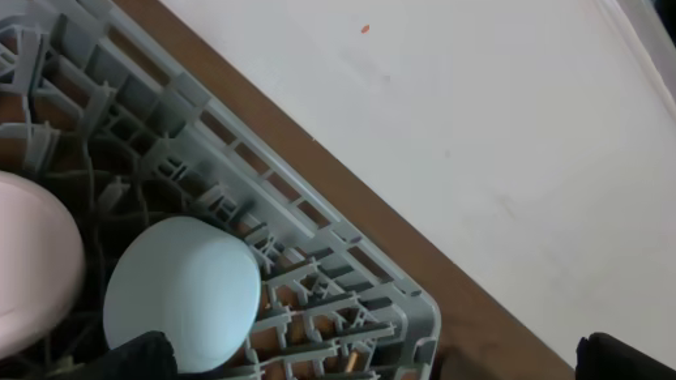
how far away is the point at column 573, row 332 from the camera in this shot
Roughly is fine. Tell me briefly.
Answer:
The camera is 71 cm from the point at column 573, row 332.
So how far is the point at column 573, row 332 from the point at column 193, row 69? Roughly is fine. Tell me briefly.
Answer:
Estimated: 73 cm.
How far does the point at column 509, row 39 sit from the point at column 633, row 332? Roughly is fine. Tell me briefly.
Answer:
Estimated: 57 cm.
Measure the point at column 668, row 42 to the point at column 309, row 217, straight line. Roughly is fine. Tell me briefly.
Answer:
About 40 cm apart.
